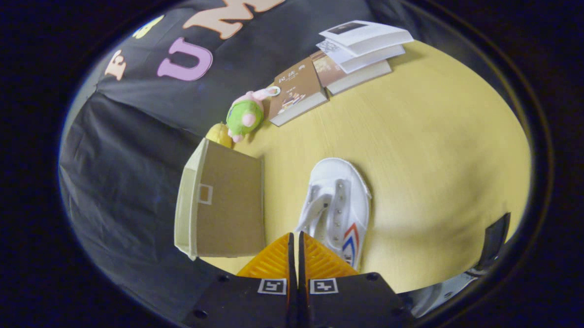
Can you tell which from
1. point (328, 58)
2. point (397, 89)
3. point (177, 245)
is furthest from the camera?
point (328, 58)

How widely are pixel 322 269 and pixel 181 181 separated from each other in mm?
472

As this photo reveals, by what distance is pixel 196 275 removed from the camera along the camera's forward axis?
0.56 metres

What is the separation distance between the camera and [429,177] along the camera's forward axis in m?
0.16

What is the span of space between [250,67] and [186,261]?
1.24 meters

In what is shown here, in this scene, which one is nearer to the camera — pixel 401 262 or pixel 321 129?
pixel 401 262

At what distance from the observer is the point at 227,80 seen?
2.388 feet

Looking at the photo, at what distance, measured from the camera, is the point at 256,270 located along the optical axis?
0.257 feet

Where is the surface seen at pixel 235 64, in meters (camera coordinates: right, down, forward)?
(-0.298, -0.596, 0.640)

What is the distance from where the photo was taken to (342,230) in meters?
0.18

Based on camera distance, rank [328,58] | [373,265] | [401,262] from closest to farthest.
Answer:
[401,262], [373,265], [328,58]

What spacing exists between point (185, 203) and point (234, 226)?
0.22m

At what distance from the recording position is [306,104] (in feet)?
1.20

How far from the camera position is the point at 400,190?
189 millimetres

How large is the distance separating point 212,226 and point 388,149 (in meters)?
0.33

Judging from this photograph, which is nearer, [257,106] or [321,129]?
[321,129]

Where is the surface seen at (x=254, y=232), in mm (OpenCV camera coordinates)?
(-80, 163, 301)

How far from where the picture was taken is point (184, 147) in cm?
94.1

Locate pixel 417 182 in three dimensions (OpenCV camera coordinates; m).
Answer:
(0.174, 0.026, 0.174)

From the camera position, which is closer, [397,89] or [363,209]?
[363,209]

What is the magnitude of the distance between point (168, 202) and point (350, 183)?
950 millimetres

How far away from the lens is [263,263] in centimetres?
8.8

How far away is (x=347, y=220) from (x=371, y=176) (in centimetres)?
8.7
